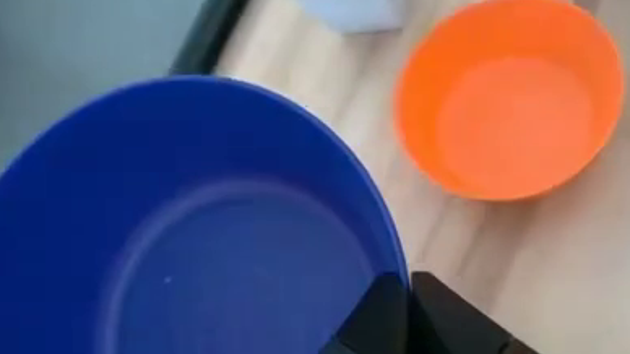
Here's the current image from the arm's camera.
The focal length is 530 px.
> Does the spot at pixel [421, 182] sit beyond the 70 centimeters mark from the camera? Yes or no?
no
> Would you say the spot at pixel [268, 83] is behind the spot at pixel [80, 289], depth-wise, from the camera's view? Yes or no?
yes
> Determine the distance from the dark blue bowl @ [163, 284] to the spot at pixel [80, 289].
Best guess: 2.3 centimeters.
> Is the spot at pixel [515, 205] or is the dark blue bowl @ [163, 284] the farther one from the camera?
The spot at pixel [515, 205] is farther.
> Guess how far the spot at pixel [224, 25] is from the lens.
Roughly 44.2 centimeters.
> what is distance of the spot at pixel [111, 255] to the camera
Close to 16.3 centimeters.
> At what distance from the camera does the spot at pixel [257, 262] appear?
The depth is 15.7 centimeters.
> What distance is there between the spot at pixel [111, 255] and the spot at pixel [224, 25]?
About 31.5 centimeters, straight-line.
